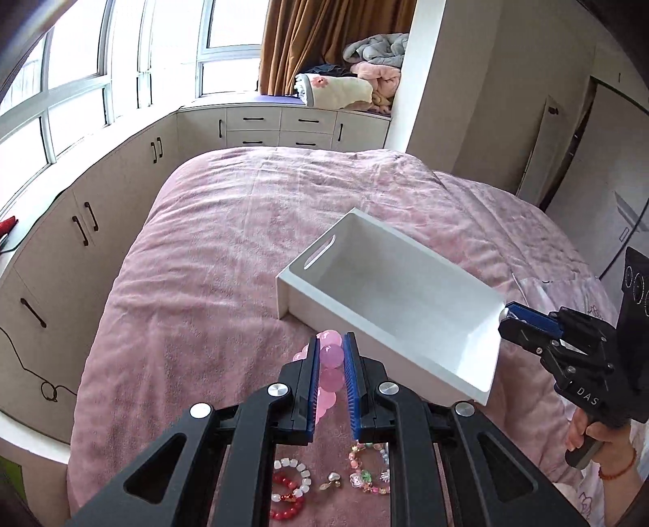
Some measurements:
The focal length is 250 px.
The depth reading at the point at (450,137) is 1208 millimeters.
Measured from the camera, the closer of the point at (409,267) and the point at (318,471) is the point at (318,471).
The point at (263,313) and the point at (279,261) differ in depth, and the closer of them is the point at (263,313).
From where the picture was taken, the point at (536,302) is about 433 millimeters away.
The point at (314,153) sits 709 millimeters from the camera.
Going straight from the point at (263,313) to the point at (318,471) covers 230 millimeters.
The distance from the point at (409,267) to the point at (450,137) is 1343 millimeters.
